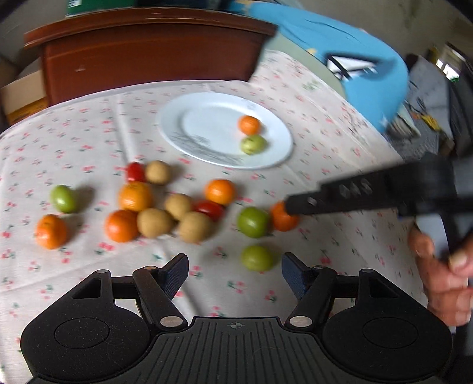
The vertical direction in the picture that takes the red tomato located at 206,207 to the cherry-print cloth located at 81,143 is up.
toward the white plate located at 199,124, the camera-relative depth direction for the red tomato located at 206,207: farther
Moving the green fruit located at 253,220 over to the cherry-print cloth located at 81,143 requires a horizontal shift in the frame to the left.
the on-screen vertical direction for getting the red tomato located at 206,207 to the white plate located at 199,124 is up
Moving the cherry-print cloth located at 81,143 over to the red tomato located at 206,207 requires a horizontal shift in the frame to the right.
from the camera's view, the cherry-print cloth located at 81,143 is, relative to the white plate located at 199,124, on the left.
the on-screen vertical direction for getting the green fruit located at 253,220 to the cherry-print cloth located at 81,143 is up
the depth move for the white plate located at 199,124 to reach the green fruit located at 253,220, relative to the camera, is closer
